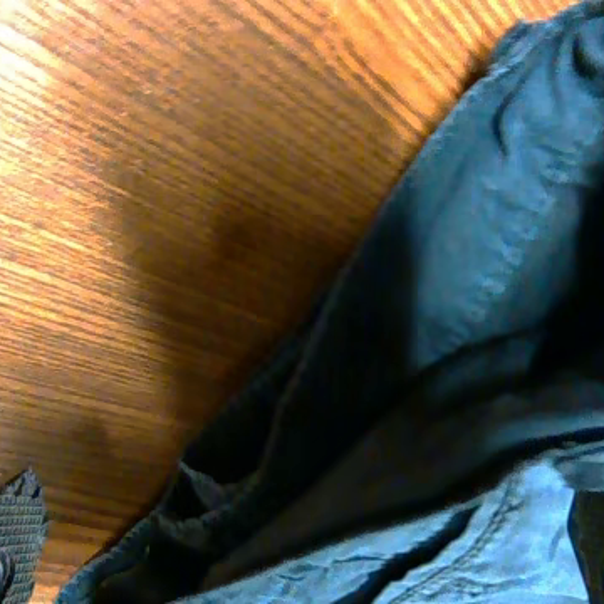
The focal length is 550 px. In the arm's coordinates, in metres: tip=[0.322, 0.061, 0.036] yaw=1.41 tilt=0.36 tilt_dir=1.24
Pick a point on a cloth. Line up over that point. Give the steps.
Cloth: pixel (584, 173)
Going straight down, the gripper lands at: (236, 340)
Error right in the picture ~ 0.089 m
Error up in the picture ~ 0.038 m
Picture right, in the arm's axes = (cos(yaw), sin(yaw)) = (cos(1.41), sin(1.41)) = (0.160, 0.987)
Picture up, in the arm's axes = (-sin(yaw), cos(yaw)) = (-0.987, 0.160)
Move = error right * picture right + error up * picture up = 0.089 * (0.160, 0.987) + 0.038 * (-0.987, 0.160) = (-0.023, 0.094) m
New position = tip + move = (0.322, 0.061) + (-0.023, 0.094) = (0.299, 0.155) m
Length of the move = sqrt((-0.023)**2 + 0.094**2) = 0.097 m
Lined up before the move (within 0.02 m)? 0.097 >= 0.02, so no
